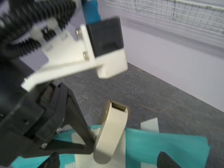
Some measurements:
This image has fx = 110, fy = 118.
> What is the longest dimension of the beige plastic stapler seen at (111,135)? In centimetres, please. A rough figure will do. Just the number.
7
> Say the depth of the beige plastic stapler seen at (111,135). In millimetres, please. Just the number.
126
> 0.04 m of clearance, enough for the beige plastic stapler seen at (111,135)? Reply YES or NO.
YES
